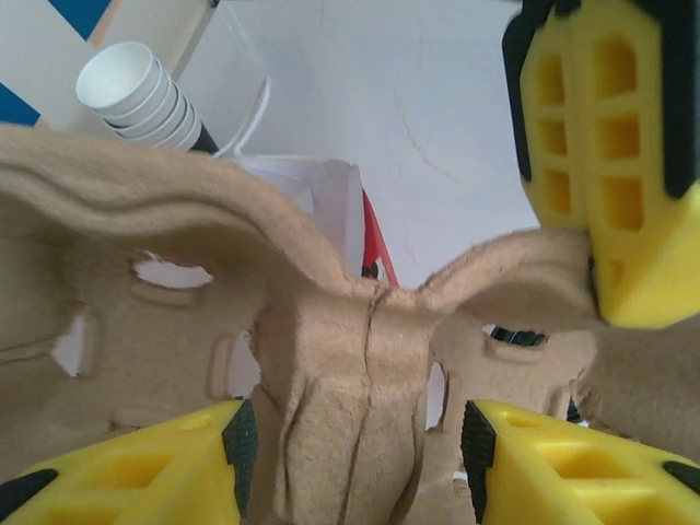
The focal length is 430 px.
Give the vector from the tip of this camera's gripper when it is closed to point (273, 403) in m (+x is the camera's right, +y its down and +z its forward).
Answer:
(-0.019, -0.002, 0.006)

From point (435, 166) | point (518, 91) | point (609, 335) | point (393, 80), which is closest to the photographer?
point (518, 91)

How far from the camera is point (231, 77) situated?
2.222 feet

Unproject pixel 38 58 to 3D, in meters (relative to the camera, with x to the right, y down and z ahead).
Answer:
(-0.388, -0.253, 0.529)

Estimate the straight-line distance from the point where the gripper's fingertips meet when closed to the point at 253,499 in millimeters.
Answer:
29

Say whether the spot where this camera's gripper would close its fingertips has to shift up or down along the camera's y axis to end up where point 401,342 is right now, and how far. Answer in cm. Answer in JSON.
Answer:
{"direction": "up", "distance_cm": 1.9}

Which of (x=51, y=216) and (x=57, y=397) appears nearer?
(x=51, y=216)

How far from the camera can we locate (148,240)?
84mm

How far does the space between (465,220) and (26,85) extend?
0.556 meters

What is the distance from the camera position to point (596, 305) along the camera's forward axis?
0.301ft

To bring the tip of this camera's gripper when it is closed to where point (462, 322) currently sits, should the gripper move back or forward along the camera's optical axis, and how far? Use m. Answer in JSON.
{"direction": "forward", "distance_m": 0.026}

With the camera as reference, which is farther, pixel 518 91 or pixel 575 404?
pixel 575 404

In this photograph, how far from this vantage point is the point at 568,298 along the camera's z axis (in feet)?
0.296

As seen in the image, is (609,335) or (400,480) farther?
(609,335)

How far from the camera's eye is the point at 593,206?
3.34 inches

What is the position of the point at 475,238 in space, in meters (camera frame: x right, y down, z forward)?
(0.140, -0.026, 0.482)

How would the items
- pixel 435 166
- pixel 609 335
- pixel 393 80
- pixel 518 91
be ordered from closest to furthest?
1. pixel 518 91
2. pixel 609 335
3. pixel 435 166
4. pixel 393 80

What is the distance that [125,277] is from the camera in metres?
0.112

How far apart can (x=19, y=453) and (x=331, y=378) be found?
0.086 meters

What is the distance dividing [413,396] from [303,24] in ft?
2.402

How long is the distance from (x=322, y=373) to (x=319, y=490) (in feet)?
0.076

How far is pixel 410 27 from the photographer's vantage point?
24.77 inches

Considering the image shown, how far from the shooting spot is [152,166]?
0.075 meters

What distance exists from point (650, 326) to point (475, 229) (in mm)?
409

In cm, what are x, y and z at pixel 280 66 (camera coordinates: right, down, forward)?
(-10.8, -30.2, 66.1)

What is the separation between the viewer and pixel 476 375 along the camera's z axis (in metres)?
0.124

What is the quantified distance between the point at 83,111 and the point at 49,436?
2.051 feet
